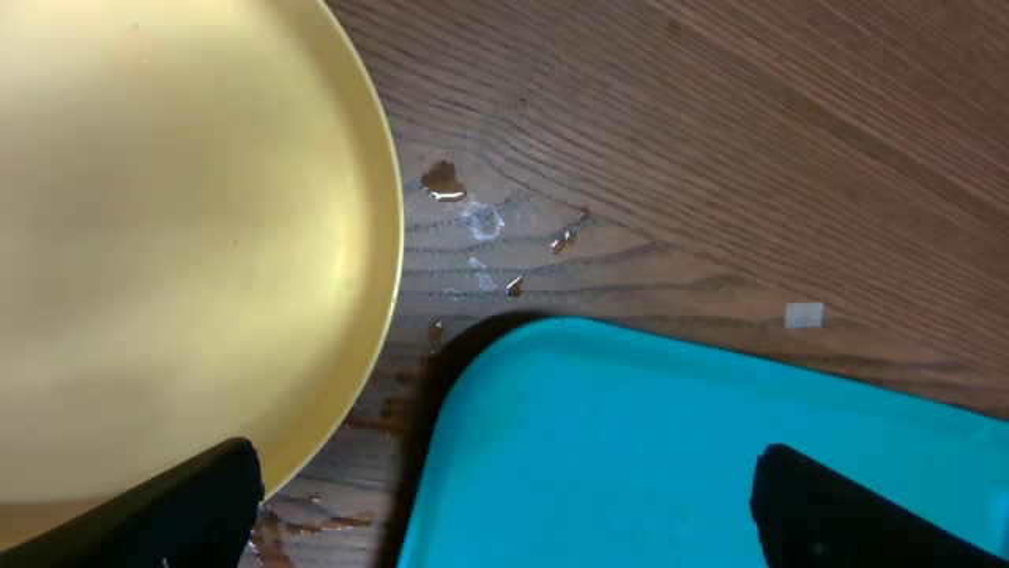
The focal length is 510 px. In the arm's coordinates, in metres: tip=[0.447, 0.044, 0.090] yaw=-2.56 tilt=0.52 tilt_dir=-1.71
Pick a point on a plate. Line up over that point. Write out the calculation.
Plate: at (237, 205)
Where the gripper would land: (408, 358)
Gap right in the image ≈ -0.055 m
Gap up in the image ≈ 0.053 m
Image right, in the arm's axes = (cos(yaw), sin(yaw)) = (cos(-2.56), sin(-2.56)) = (-0.836, -0.549)
Image up, in the arm's axes = (-sin(yaw), cos(yaw)) = (0.549, -0.836)
Move = gap right × image right + gap up × image up = -0.055 × (-0.836, -0.549) + 0.053 × (0.549, -0.836) = (0.075, -0.014) m
New position = tip + move = (0.447, 0.044) + (0.075, -0.014) = (0.522, 0.030) m
Length of the move = √(0.075² + (-0.014)²) = 0.076 m
Lined up to begin with (within 0.02 m)? 0.076 ≥ 0.02, so no
